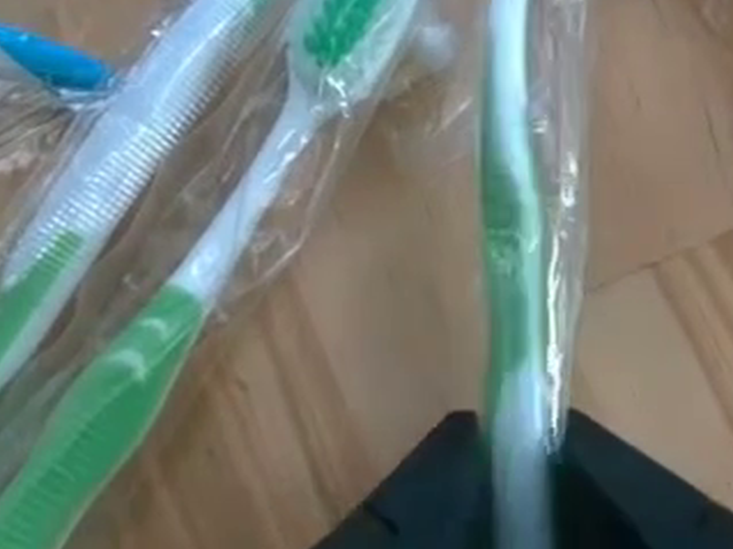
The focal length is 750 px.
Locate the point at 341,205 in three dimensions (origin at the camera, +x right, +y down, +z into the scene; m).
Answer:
(-0.003, -0.011, 0.119)

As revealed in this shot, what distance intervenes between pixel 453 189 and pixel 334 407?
39 millimetres

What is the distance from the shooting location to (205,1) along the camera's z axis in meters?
0.111

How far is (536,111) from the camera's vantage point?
117 millimetres

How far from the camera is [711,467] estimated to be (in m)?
0.099

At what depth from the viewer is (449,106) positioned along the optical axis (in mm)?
122

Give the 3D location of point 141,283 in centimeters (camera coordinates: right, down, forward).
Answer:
(-3.1, 0.1, 10.8)

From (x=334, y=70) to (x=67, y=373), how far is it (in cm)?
5.4

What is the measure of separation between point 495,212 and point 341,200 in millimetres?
25

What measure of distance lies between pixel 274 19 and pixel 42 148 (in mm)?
41

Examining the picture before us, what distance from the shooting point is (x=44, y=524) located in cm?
9.8

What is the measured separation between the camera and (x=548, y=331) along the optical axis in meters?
0.103

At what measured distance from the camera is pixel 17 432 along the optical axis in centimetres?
10.1

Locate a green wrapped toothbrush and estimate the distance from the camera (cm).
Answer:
(504, 240), 10.6 cm

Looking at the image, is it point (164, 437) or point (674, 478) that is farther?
point (164, 437)

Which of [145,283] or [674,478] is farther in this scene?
[145,283]

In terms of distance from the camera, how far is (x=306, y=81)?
10.1 centimetres
